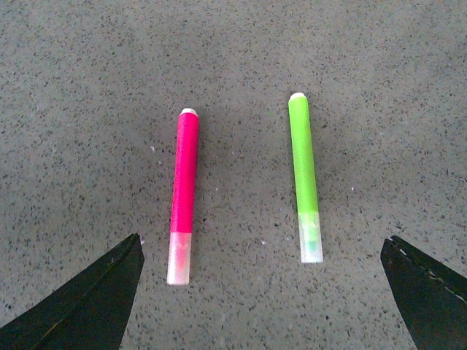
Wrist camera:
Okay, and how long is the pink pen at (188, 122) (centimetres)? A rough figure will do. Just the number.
13
